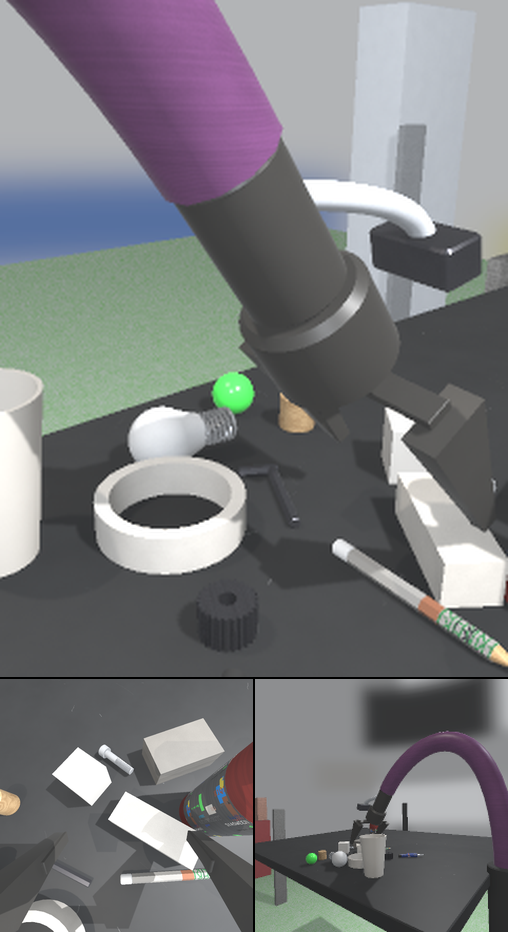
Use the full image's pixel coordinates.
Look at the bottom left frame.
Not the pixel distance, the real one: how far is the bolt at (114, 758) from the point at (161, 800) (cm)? 8 centimetres
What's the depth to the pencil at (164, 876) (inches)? 6 inches
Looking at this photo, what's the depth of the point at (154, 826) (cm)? 14 centimetres
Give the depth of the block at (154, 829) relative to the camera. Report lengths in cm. 14 centimetres
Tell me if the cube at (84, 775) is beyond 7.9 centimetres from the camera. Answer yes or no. yes
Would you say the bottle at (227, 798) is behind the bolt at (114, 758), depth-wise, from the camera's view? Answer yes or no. no
